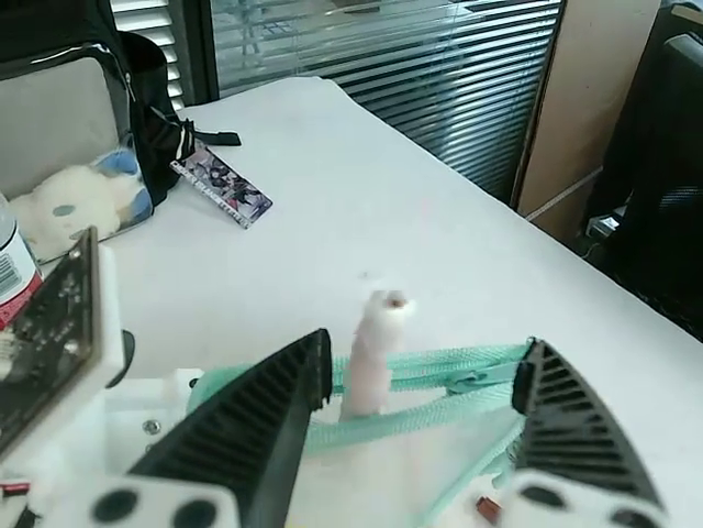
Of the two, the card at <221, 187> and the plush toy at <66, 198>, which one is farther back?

The card, by depth.

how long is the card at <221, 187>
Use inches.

3.8 inches or so.

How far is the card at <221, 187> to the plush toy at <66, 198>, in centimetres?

Around 14.7 centimetres, point to point.

